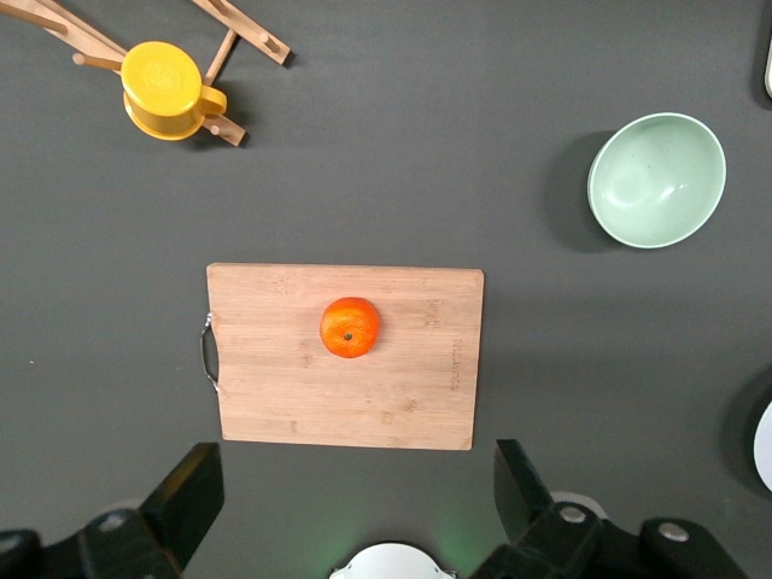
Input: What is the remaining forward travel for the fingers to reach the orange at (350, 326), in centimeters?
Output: approximately 34.8 cm
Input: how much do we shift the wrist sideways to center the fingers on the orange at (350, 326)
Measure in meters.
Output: 0.033 m to the left
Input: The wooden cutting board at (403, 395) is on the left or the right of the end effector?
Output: right
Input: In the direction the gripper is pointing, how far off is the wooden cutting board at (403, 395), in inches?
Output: approximately 16.5 in
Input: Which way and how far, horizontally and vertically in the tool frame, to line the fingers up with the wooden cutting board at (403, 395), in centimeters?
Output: 2.7 cm to the right; 10.2 cm down
